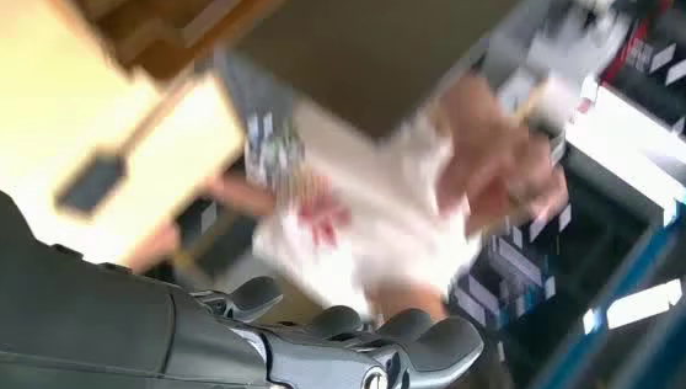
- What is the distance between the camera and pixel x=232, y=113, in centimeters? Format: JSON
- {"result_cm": 69.0}
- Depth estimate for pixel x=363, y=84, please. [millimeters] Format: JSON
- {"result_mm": 398}
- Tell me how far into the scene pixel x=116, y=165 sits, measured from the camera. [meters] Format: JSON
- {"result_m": 0.582}
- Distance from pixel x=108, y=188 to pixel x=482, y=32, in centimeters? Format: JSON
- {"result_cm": 44.3}
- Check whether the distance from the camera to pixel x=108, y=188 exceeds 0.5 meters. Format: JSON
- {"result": true}
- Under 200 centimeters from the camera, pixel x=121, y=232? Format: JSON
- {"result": true}
